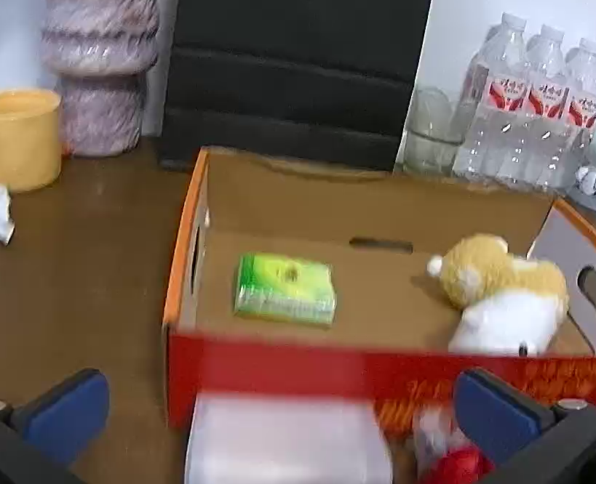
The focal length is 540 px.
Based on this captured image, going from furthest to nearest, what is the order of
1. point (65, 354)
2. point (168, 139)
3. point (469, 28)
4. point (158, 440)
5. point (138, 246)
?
1. point (469, 28)
2. point (168, 139)
3. point (138, 246)
4. point (65, 354)
5. point (158, 440)

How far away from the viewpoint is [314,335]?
360 mm

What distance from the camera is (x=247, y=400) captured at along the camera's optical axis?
0.810 ft

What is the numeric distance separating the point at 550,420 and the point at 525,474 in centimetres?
3.0

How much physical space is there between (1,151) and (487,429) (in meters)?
0.470

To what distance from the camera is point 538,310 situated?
337 millimetres

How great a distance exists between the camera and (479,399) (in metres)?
0.125

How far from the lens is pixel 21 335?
12.14 inches

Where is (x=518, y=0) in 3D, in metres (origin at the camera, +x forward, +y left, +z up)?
(0.624, -0.292, 0.317)

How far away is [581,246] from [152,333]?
0.358 metres

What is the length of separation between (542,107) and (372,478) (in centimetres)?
58.8

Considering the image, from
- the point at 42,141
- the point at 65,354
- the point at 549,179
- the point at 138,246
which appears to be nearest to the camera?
the point at 65,354

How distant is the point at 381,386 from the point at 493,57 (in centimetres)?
52.1

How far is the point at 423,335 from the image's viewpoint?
37.9 centimetres

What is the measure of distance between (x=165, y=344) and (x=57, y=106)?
0.335m

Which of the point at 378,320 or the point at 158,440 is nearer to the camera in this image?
the point at 158,440

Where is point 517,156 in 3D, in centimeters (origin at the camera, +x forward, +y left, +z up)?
(68.9, -29.8, 11.5)

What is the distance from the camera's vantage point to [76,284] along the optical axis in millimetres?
365

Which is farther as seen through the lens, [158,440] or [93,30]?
[93,30]

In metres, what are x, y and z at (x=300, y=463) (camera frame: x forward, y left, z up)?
(0.208, -0.002, -0.090)

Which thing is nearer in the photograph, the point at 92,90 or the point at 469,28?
the point at 92,90

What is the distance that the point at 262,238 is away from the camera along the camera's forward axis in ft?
1.519

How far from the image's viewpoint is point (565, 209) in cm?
46.1
